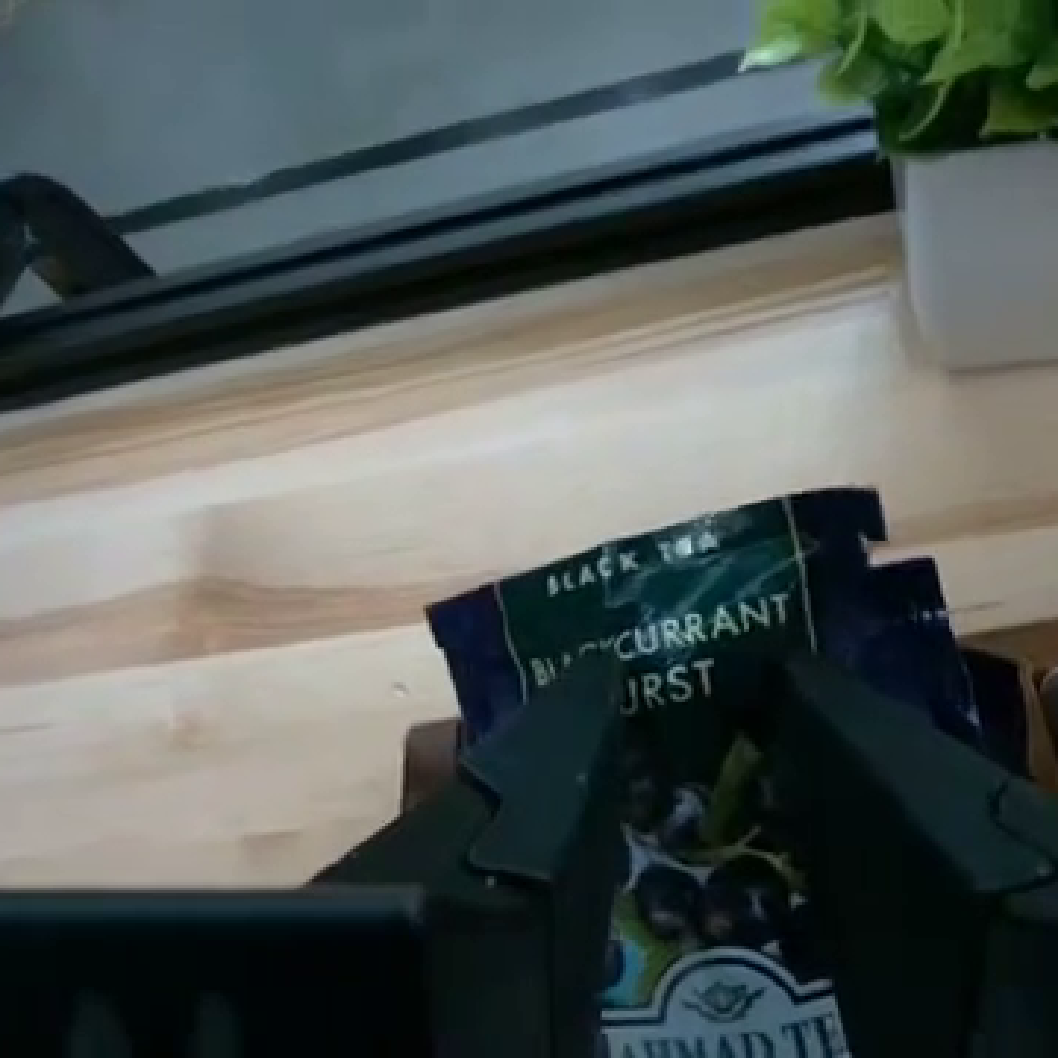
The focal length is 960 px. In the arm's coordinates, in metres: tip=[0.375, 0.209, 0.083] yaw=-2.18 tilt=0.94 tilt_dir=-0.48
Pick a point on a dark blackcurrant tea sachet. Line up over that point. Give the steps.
Dark blackcurrant tea sachet: at (680, 636)
Going straight down, the gripper lands at: (715, 705)
Gap right in the picture ≈ -0.002 m
Gap up in the picture ≈ 0.005 m
Picture right, in the arm's axes = (cos(yaw), sin(yaw)) = (cos(-2.18), sin(-2.18)) = (-0.572, -0.820)
Picture up, in the arm's axes = (-sin(yaw), cos(yaw)) = (0.820, -0.572)
Move = gap right * picture right + gap up * picture up = -0.002 * (-0.572, -0.820) + 0.005 * (0.820, -0.572) = (0.005, -0.001) m
Goal = tip + move = (0.375, 0.209) + (0.005, -0.001) = (0.380, 0.208) m
Length of the move = sqrt(0.005^2 + (-0.001)^2) = 0.005 m
Lined up already (within 0.02 m)? 0.005 < 0.02, so yes
